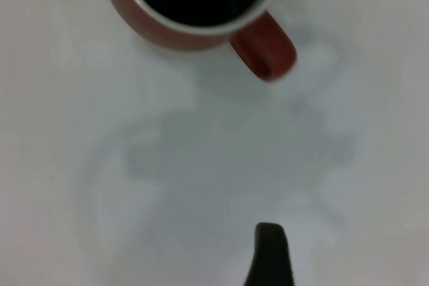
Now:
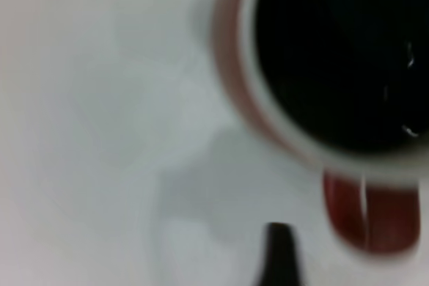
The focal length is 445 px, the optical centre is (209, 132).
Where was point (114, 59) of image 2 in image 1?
out of view
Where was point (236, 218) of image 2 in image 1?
out of view
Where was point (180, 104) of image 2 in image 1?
out of view
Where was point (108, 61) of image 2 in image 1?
out of view
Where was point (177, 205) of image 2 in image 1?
out of view
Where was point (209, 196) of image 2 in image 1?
out of view
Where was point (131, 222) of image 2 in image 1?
out of view
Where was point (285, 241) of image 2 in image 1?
on the gripper
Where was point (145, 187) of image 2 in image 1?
out of view
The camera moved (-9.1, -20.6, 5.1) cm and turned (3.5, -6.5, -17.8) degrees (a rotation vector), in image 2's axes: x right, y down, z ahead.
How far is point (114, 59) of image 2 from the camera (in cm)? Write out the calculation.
In image 1: out of view, so can't triangulate
Estimated depth ≈ 21.2 cm
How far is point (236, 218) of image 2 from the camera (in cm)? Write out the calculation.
In image 1: out of view, so can't triangulate
Estimated depth ≈ 22.8 cm
